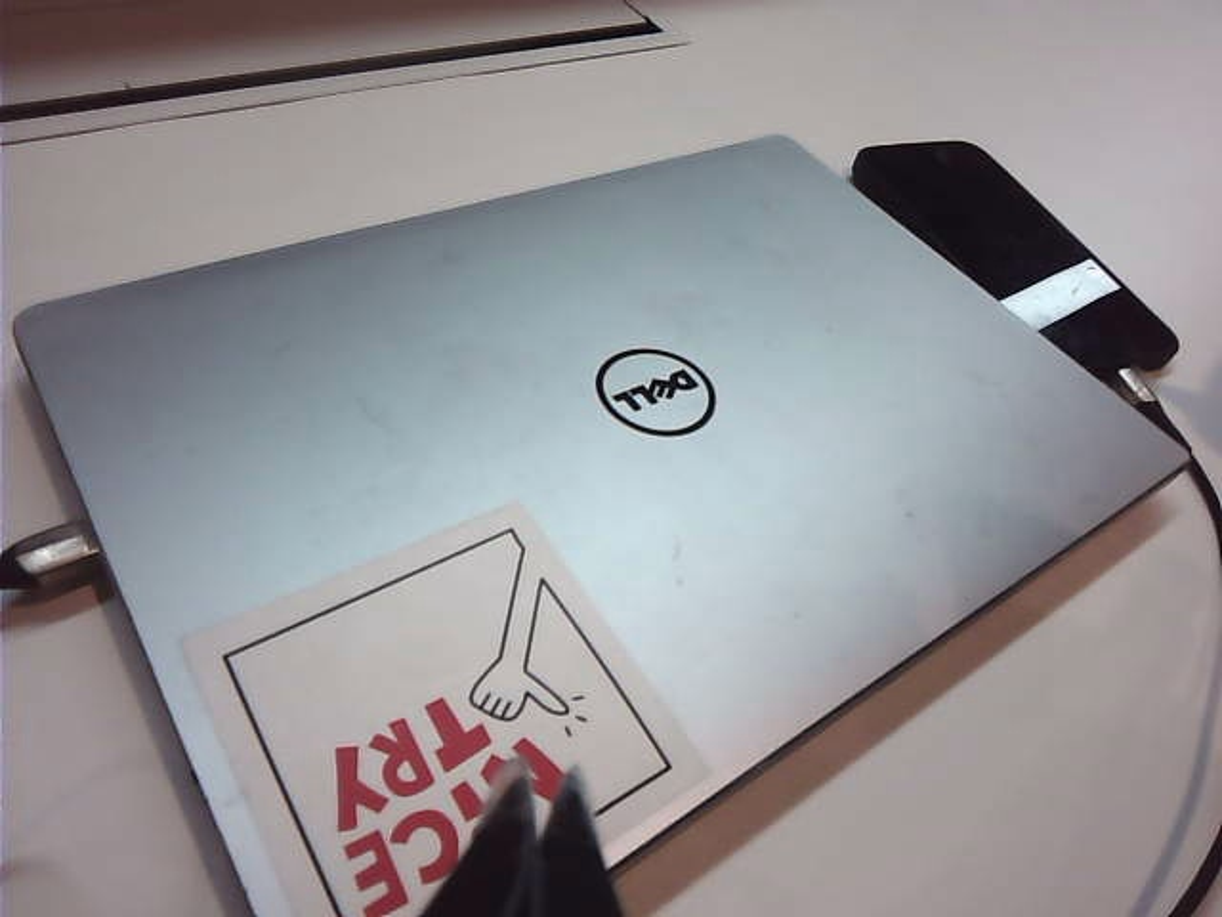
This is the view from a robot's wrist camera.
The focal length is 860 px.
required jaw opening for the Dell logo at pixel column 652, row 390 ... 3.9 cm.
